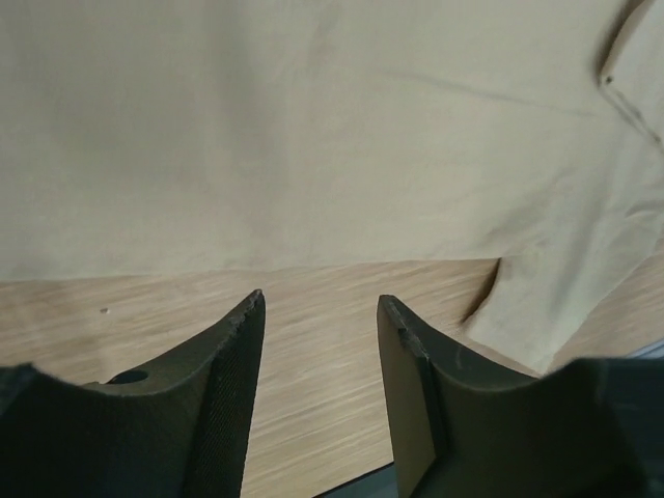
How far ahead of the fingertips is the tan cloth near (183, 135), measured along the gripper's pointing direction?
Options: 6.1 cm | 8.8 cm | 18.6 cm | 12.8 cm
=> 8.8 cm
Would you need to slide right to line up with the tan cloth near (183, 135)?
Options: Yes | No
=> No
